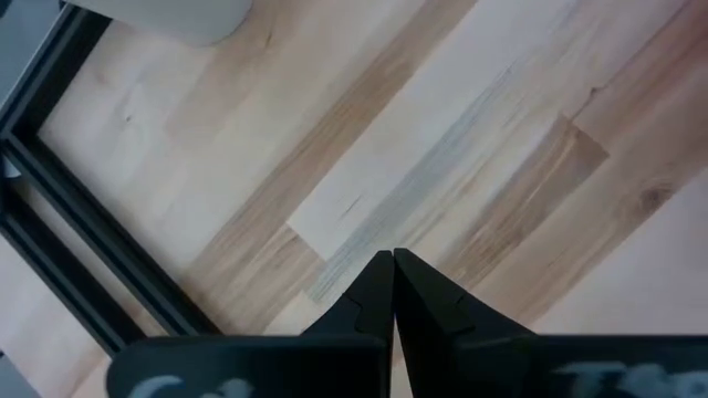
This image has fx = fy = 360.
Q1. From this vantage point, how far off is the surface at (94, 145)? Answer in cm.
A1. It's 30.3 centimeters away.

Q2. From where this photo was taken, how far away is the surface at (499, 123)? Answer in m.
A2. The surface at (499, 123) sits about 0.238 meters away.

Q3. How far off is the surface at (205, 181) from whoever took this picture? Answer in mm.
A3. Somewhere near 284 millimeters.

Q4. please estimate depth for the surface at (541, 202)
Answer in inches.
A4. I'd estimate 9.2 inches.

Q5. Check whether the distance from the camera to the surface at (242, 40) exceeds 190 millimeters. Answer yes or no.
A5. yes

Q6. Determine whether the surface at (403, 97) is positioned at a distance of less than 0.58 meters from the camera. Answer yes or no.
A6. yes

